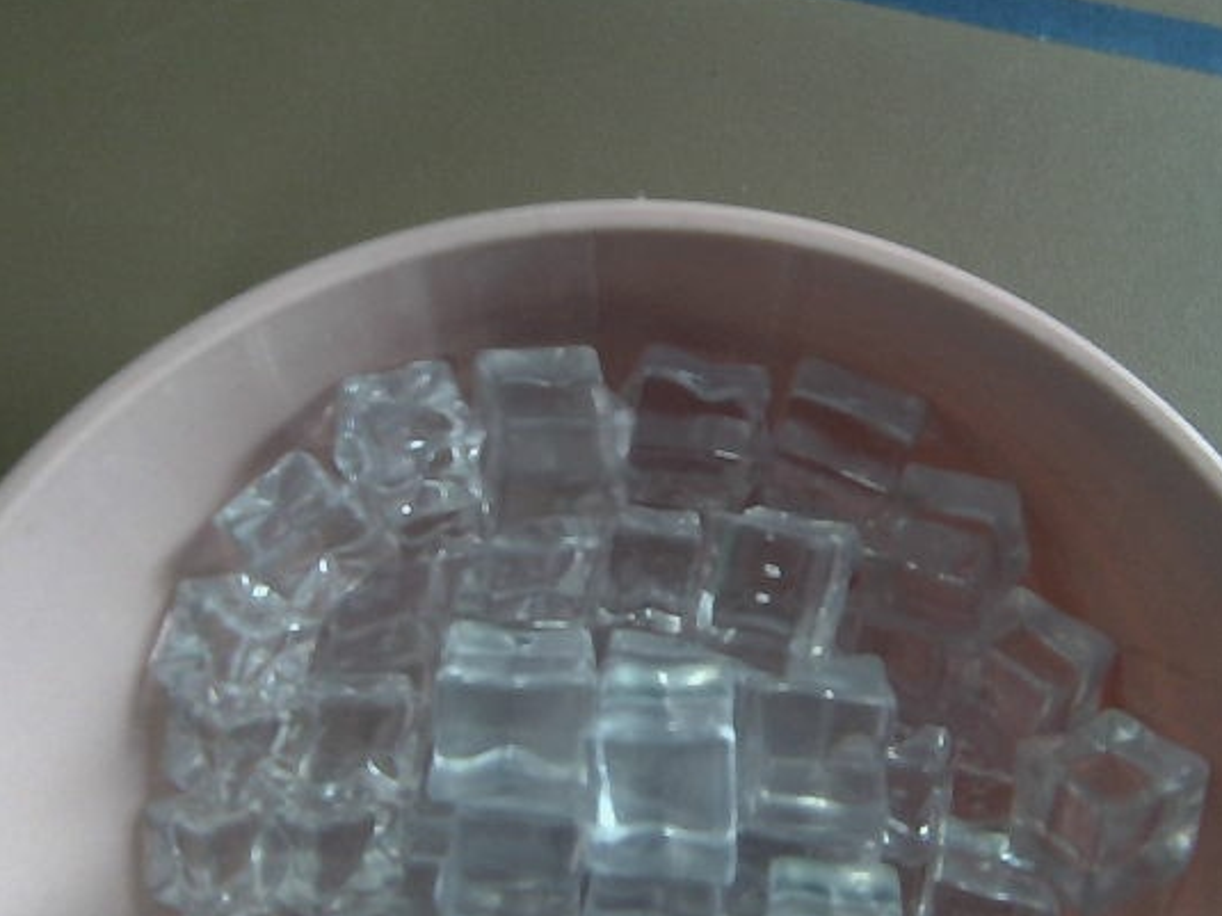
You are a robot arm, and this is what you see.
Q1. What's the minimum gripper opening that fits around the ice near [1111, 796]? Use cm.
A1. 3.4

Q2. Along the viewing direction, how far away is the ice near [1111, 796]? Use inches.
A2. 6.7

